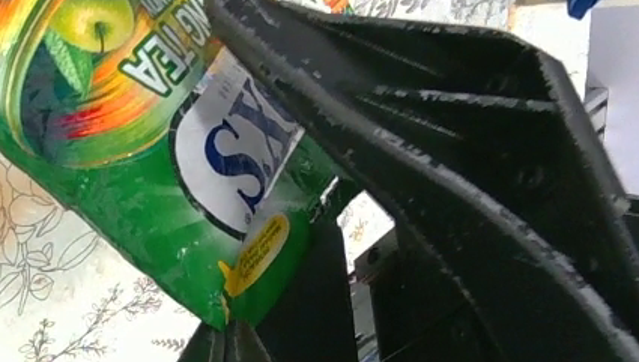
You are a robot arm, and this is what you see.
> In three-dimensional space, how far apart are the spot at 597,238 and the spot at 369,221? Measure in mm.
254
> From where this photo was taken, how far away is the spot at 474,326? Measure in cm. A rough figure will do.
15
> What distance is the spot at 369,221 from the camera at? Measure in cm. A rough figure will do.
38
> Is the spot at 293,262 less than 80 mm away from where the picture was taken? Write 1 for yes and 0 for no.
0
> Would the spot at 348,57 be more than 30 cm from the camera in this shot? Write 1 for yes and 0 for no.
0
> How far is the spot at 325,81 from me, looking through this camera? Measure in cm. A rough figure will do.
13
